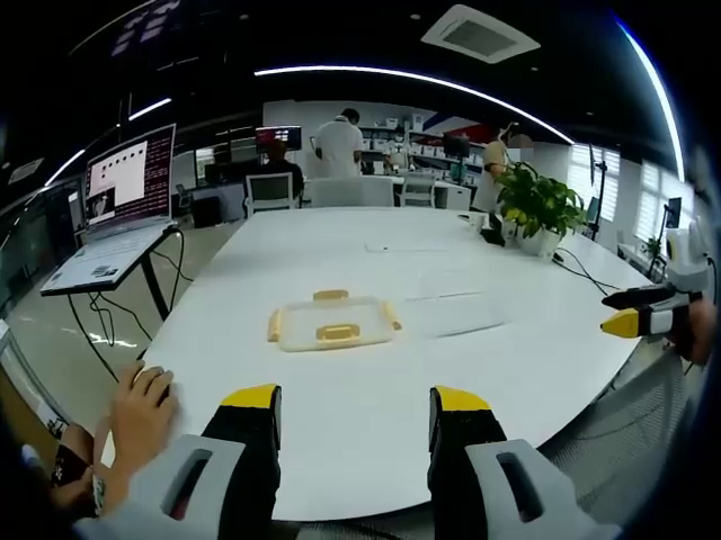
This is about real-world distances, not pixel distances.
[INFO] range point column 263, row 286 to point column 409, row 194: 2.96m
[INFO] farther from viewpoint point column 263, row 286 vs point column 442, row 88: point column 442, row 88
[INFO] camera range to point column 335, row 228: 0.84m
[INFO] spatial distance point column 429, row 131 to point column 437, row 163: 0.96m
